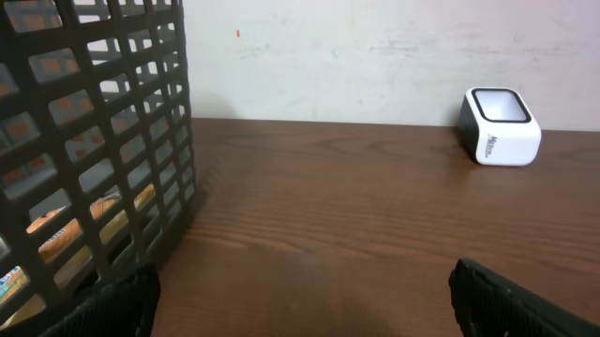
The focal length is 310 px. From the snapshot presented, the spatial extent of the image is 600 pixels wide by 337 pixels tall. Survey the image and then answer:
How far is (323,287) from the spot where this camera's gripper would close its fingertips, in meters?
0.205

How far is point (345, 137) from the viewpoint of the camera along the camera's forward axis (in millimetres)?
552

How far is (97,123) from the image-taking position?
0.184 m

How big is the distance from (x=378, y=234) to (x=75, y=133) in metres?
0.289

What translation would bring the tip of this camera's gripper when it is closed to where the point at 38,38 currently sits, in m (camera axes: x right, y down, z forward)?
(-0.122, -0.095, 0.046)

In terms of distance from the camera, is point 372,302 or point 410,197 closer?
point 372,302

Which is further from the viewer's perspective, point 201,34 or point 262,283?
point 201,34

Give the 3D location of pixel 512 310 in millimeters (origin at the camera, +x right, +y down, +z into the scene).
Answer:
(47, 32, 68)

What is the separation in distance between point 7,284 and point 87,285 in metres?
0.050

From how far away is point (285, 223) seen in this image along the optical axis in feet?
1.182

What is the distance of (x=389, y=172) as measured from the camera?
1.474 feet

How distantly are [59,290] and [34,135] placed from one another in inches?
3.63

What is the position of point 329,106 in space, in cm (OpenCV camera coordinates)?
(5.3, -12.2, 59.4)

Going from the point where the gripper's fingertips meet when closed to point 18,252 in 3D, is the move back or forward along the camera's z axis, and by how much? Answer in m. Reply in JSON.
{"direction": "forward", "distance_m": 0.055}

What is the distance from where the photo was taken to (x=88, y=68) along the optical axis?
17.0 cm

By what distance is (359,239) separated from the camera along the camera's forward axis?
336 mm

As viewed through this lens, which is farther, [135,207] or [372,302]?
[372,302]

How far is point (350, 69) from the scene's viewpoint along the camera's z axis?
1.818 feet

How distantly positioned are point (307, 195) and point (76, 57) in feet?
0.953

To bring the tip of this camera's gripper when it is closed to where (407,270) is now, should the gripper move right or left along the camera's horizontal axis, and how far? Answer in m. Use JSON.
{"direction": "right", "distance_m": 0.104}

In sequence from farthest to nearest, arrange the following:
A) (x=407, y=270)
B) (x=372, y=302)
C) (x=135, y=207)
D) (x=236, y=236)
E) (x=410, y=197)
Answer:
(x=410, y=197) > (x=236, y=236) > (x=407, y=270) > (x=372, y=302) > (x=135, y=207)

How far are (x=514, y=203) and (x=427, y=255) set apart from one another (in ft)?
0.537

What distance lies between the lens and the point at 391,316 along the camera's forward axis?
0.846ft

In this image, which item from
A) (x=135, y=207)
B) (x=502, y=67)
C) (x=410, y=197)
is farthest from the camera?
(x=502, y=67)

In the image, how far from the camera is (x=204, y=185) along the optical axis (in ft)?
1.404

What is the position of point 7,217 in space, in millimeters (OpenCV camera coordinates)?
(-140, 23, 143)

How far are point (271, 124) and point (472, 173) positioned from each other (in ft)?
1.192
